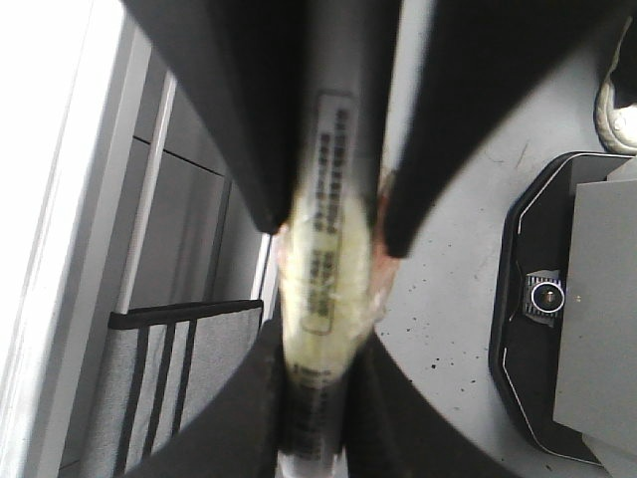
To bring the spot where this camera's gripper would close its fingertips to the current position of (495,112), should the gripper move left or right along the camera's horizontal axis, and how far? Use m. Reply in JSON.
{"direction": "right", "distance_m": 0.021}

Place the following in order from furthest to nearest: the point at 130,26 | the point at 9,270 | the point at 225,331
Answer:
the point at 225,331, the point at 130,26, the point at 9,270

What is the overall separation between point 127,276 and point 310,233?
32.7 centimetres

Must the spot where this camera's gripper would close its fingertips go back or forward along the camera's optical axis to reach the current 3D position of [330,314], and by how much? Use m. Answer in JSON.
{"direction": "back", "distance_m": 0.026}

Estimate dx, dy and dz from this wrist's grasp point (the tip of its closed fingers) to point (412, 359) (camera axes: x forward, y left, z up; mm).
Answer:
(864, -186, -247)

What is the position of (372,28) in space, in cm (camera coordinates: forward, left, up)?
(7.2, -0.8, 2.8)

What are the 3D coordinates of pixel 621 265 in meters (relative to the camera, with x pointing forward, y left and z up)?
(0.660, -0.402, -0.061)

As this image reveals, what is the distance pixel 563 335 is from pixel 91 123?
0.743 metres

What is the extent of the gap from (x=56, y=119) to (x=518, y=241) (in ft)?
2.568

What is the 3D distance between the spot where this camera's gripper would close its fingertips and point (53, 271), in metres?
0.202

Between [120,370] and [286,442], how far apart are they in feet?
1.066

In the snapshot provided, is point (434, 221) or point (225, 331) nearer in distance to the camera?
point (225, 331)

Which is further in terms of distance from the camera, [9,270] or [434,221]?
[434,221]

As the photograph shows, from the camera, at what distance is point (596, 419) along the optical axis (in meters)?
0.663

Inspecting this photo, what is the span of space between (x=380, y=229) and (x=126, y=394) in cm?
36.4

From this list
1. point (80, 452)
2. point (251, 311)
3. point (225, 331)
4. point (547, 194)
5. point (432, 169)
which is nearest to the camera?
point (432, 169)

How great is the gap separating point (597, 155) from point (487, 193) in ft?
0.688

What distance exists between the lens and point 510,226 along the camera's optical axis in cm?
92.4

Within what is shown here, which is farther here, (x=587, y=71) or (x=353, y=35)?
(x=587, y=71)

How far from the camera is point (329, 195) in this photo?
0.265 ft

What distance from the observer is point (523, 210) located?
0.881 m

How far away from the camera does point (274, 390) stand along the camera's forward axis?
3.26 inches

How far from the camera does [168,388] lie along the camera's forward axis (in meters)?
0.439

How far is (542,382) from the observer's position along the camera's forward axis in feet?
2.648

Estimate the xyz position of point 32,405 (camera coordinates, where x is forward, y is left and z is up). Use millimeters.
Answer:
(258, 149, -97)

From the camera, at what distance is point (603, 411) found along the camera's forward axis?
2.135 ft

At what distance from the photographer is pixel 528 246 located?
0.854 metres
